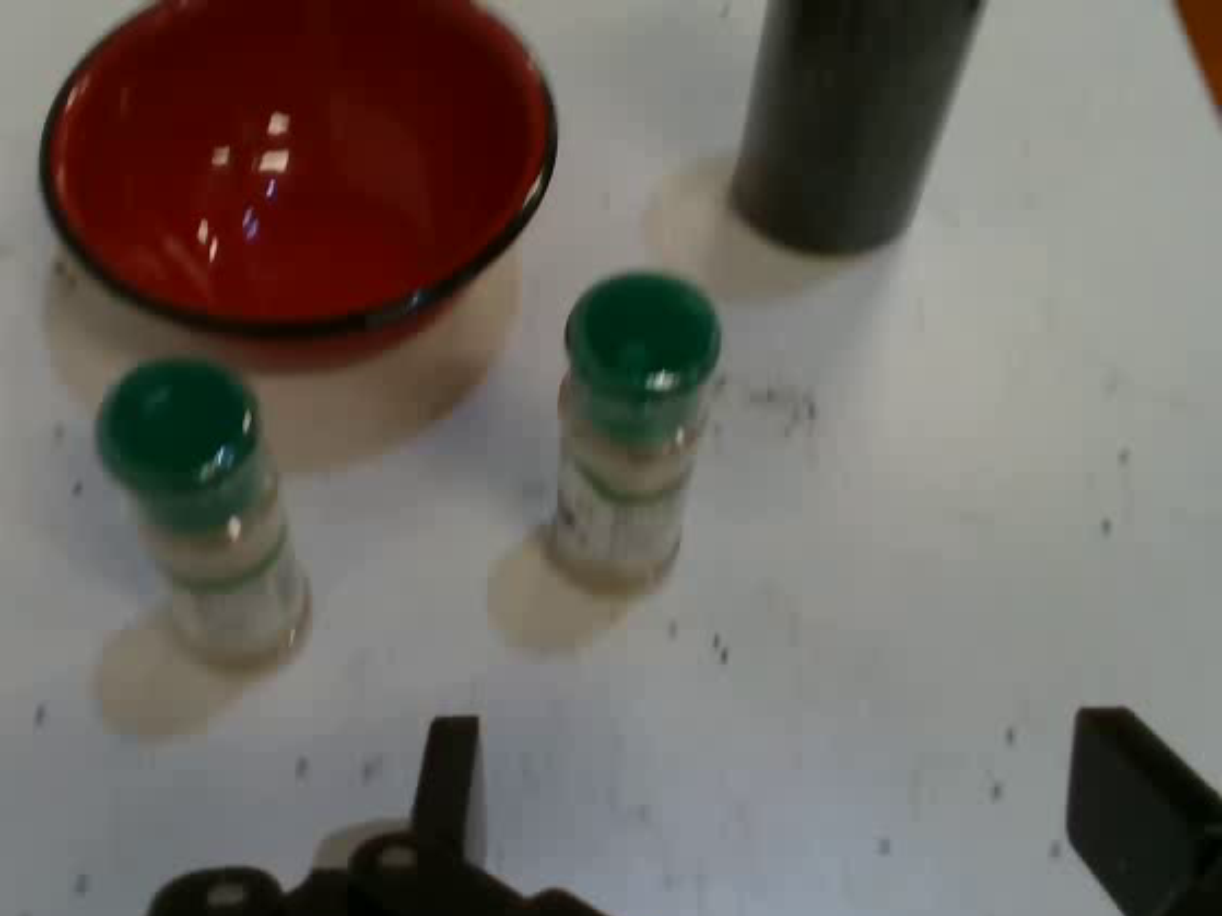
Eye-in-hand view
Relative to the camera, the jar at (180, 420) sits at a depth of 11.9 inches.
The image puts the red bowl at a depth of 18.2 inches.
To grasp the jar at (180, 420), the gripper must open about 1.3 inches.
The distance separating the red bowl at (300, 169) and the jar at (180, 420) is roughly 7.4 inches.
